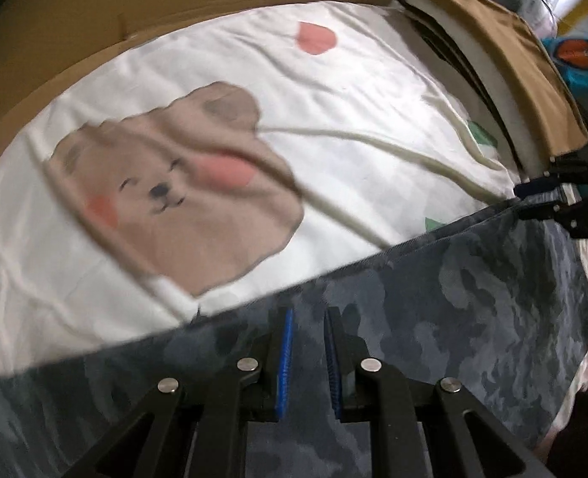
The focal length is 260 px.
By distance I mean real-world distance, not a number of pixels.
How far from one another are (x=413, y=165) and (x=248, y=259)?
0.571ft

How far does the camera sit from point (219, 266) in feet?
0.57

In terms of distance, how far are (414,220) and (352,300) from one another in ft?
0.32

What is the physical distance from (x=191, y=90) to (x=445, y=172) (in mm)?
267

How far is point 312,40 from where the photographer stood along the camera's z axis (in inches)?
10.06

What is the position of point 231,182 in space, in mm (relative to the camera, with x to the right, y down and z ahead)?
(-48, -43, 191)

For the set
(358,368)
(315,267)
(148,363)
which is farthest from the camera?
(315,267)

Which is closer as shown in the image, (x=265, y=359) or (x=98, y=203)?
(x=265, y=359)

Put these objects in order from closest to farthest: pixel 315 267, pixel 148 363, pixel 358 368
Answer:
pixel 358 368 < pixel 148 363 < pixel 315 267

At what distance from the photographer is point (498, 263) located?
199 mm

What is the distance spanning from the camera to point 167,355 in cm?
13.6

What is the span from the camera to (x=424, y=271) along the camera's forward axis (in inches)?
7.09

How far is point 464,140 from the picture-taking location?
0.25 m

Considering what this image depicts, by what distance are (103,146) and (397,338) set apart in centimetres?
29.0

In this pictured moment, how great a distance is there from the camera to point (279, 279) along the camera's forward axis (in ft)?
0.59

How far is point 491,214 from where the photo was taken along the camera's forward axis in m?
0.21

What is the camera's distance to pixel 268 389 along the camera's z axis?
0.07 m

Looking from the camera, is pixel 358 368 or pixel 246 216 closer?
pixel 358 368

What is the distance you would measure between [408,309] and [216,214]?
152mm

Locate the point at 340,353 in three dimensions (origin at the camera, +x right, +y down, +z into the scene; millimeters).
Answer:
(15, 38, 81)

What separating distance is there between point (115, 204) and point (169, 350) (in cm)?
12.0

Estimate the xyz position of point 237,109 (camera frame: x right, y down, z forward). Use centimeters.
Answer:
(-5.2, -11.7, 21.1)
